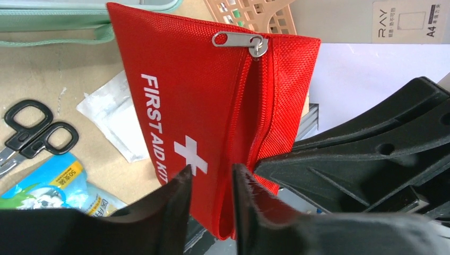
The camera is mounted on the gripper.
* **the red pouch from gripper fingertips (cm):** 4.9
